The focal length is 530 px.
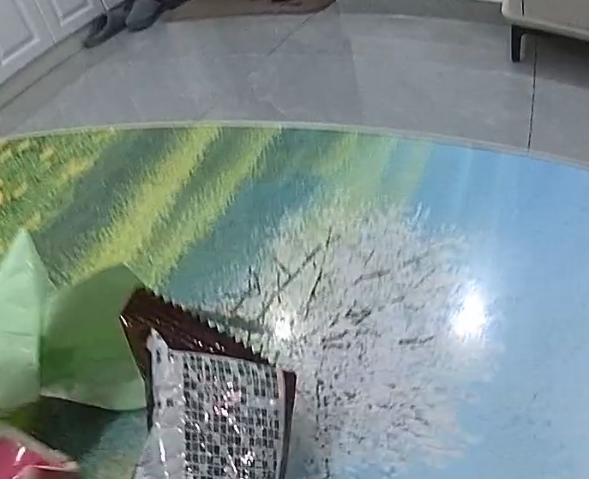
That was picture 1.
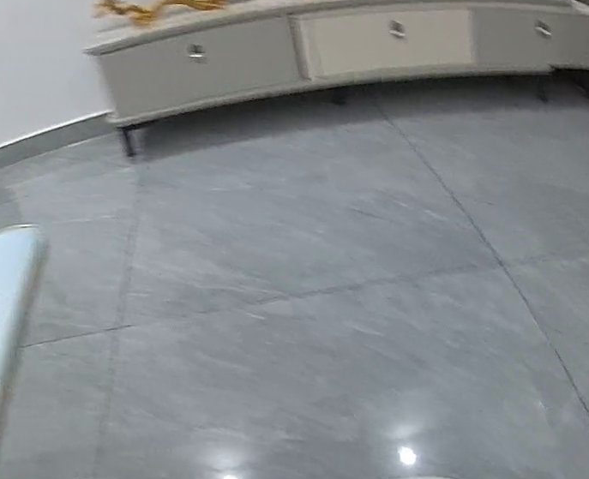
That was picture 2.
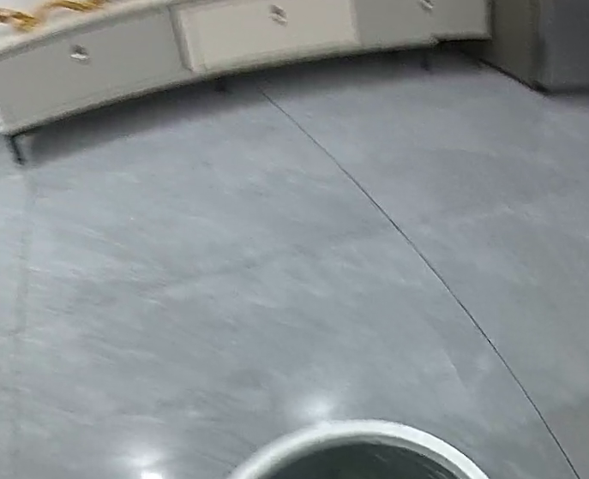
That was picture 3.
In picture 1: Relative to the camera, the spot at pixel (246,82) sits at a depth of 1.43 m.
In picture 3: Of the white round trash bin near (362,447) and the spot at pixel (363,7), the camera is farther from the spot at pixel (363,7).
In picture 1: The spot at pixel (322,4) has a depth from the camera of 1.86 m.
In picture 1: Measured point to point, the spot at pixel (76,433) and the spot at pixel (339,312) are 0.09 m apart.
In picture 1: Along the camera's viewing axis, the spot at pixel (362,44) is 1.52 m out.
